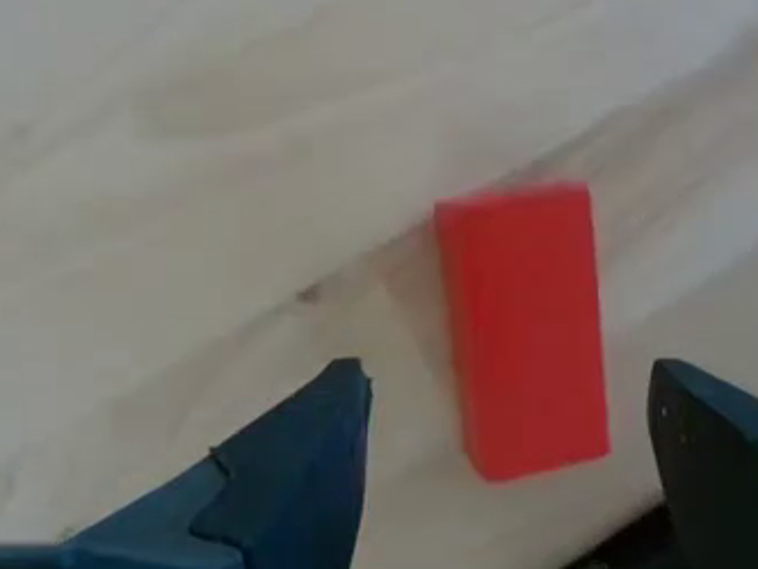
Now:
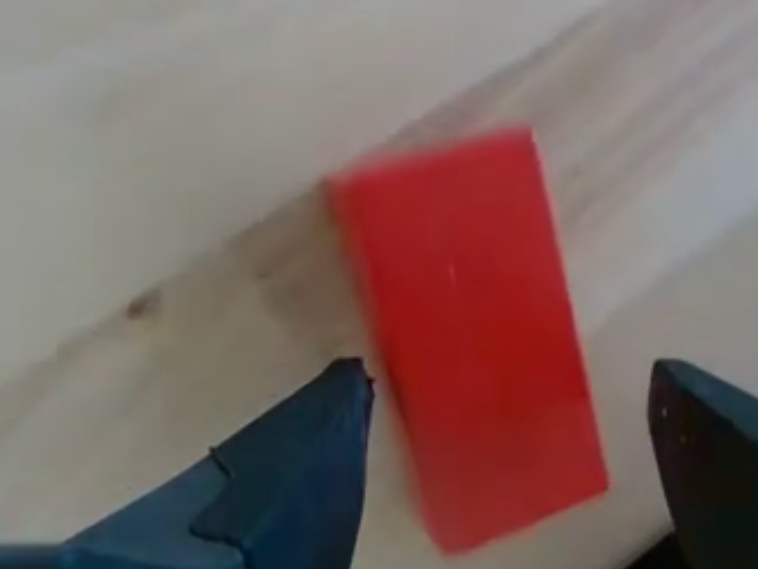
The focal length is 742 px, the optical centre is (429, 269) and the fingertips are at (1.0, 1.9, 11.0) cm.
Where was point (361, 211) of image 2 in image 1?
[459, 237]
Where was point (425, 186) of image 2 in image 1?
[511, 223]
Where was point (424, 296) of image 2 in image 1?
[503, 299]
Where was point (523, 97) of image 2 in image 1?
[587, 157]
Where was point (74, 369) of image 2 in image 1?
[258, 335]
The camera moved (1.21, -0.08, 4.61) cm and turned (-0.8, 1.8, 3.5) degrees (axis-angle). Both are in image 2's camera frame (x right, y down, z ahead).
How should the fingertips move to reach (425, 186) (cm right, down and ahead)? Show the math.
Match in image 1: (511, 223)
Lens distortion: small
Without the rotation = (511, 223) rotated by (0.8, -1.8, -3.5) degrees = (484, 209)
Disparity in x = 484 - 425 = 59 px
Pixels from centre = 484 - 429 = 55 px
Depth = (focal length * move right - pixels from centre * move ahead) / disparity = (742 * 1.21 - 55 * 4.61) / 59 = (897.82 - 253.55) / 59 = 644.27 / 59 = 10.9 cm
Right of the camera = (x - centre x) * depth / focal length = (425 - 429) * 10.9 / 742 = -0.1 cm
Down from the camera = (y - centre y) * depth / focal length = (186 - 269) * 10.9 / 742 = -1.2 cm
From the fingertips = (right, down, depth) - fingertips = (-0.1, -1.2, 10.9) - (1.0, 1.9, 11.0) = (-1.1, -3.1, -0.1) cm
Would the fingertips close on that exact spot? no
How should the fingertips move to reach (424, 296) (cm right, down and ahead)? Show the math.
Match in image 1: (503, 299)
Lens distortion: small
Without the rotation = (503, 299) rotated by (0.8, -1.8, -3.5) degrees = (481, 285)
Disparity in x = 481 - 424 = 57 px
Pixels from centre = 481 - 429 = 52 px
Depth = (focal length * move right - pixels from centre * move ahead) / disparity = (742 * 1.21 - 52 * 4.61) / 57 = (897.82 - 239.72) / 57 = 658.1 / 57 = 11.5 cm
Right of the camera = (x - centre x) * depth / focal length = (424 - 429) * 11.5 / 742 = -0.1 cm
Down from the camera = (y - centre y) * depth / focal length = (296 - 269) * 11.5 / 742 = 0.4 cm
From the fingertips = (right, down, depth) - fingertips = (-0.1, 0.4, 11.5) - (1.0, 1.9, 11.0) = (-1.1, -1.5, 0.5) cm
Would the fingertips close on that exact spot? maybe
